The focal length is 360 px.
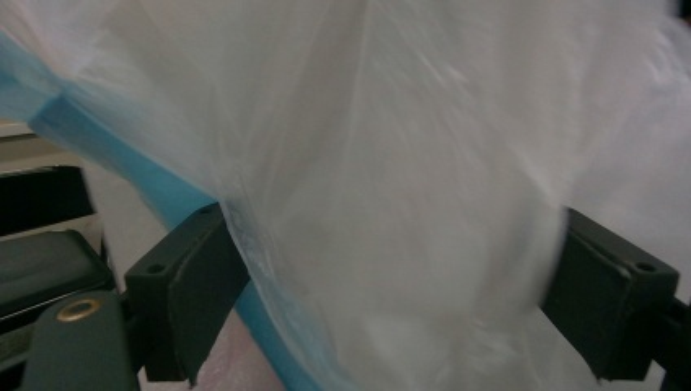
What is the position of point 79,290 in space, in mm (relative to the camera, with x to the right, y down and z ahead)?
(-728, 259, 957)

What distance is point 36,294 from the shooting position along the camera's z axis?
89.6cm

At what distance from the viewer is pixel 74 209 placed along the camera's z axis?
2.929 feet

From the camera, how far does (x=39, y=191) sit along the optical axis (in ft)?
2.655

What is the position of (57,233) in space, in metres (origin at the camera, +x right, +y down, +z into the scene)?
(-0.943, 0.124, 1.149)

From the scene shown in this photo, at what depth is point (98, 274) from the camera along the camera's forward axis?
3.270 ft

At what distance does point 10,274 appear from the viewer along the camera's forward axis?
3.101 feet

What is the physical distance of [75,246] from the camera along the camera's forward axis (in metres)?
1.096

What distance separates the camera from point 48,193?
0.823 metres

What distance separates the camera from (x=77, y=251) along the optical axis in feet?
3.523

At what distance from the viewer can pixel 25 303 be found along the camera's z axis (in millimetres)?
872
